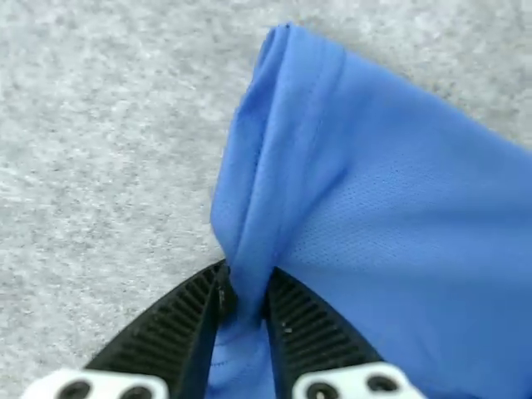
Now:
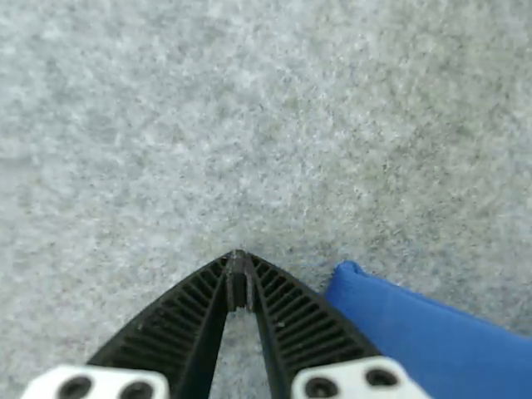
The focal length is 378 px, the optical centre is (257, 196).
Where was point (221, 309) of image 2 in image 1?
on the gripper
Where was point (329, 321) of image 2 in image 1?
on the gripper
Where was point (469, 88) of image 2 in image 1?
out of view
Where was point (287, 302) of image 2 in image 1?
on the gripper
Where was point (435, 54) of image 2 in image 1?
out of view
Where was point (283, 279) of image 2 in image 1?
on the gripper
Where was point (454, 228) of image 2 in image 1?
out of view
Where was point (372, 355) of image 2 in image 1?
on the gripper
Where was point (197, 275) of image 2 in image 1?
on the gripper
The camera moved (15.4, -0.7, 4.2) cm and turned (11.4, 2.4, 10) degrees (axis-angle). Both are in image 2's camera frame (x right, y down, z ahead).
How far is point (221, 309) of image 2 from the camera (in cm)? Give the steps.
In image 1: it moves with the camera, so can't triangulate
Estimated depth ≈ 10.9 cm
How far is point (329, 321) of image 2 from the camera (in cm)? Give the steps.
In image 1: it moves with the camera, so can't triangulate
Estimated depth ≈ 9.1 cm
